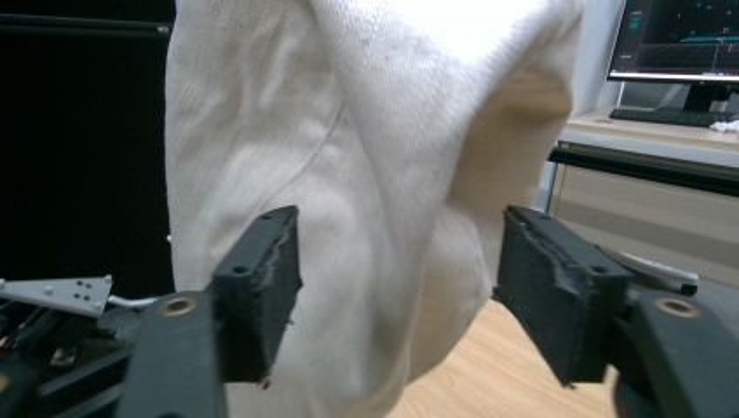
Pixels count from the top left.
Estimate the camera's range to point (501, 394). 0.43 m or so.
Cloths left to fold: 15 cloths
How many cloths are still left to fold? There are 15 cloths left to fold.
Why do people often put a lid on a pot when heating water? A lid keeps the heat in so the water boils faster.
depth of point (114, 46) It's 0.99 m away.
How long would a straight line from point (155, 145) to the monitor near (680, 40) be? 1.81 m or so.
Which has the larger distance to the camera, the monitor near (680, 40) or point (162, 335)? The monitor near (680, 40) is further away.
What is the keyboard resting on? The desk, below the screen
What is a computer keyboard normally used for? It is used for typing text and commands into a computer.
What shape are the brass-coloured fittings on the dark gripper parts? They are round, like small rings.
